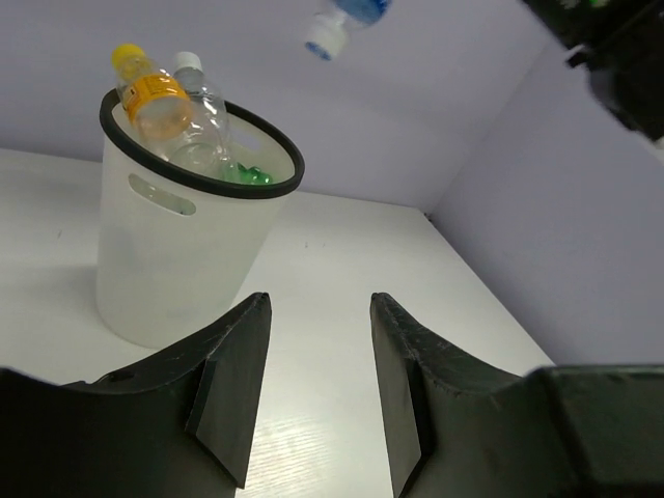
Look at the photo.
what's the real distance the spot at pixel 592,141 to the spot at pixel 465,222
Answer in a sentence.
distance from the spot at pixel 592,141 to the spot at pixel 465,222 is roughly 34.4 centimetres
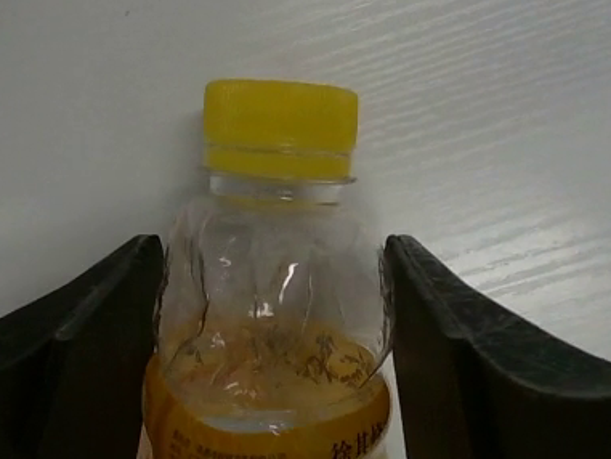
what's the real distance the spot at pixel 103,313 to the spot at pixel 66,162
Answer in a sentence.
distance from the spot at pixel 103,313 to the spot at pixel 66,162 is roughly 6.6 centimetres
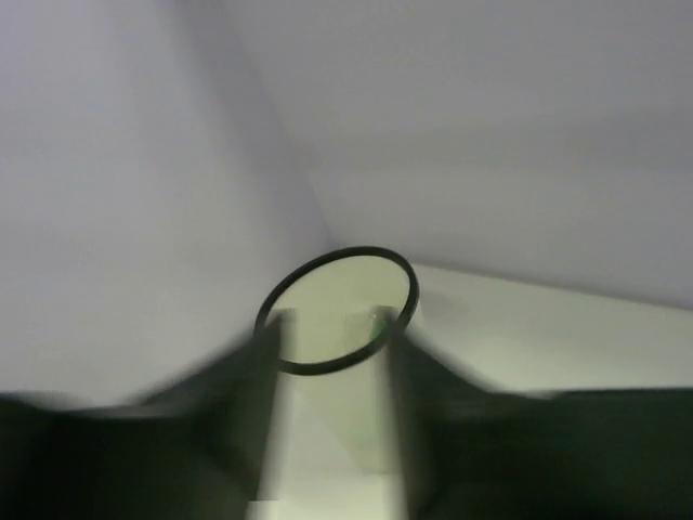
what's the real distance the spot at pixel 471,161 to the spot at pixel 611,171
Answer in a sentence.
distance from the spot at pixel 471,161 to the spot at pixel 611,171 is roughly 19.1 centimetres
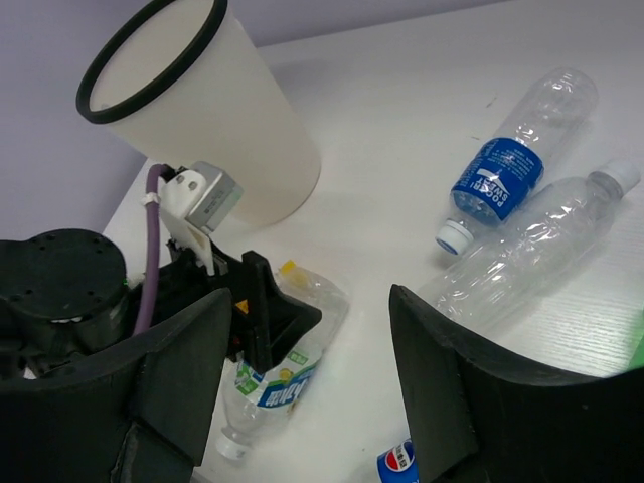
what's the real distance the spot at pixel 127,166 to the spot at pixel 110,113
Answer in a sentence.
distance from the spot at pixel 127,166 to the spot at pixel 110,113 is roughly 50.3 centimetres
